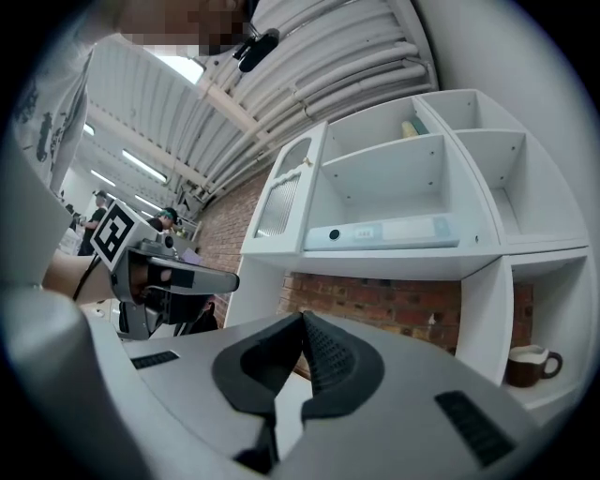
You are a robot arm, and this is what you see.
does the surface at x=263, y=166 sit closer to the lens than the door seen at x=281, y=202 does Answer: no
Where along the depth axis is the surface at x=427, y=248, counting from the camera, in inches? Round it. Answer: 8 inches
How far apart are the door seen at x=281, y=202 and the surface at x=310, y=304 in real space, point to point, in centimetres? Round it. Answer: 48 centimetres
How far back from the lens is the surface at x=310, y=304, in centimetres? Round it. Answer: 64 centimetres
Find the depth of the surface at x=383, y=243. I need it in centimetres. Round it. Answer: 25 centimetres
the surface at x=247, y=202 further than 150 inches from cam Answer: no
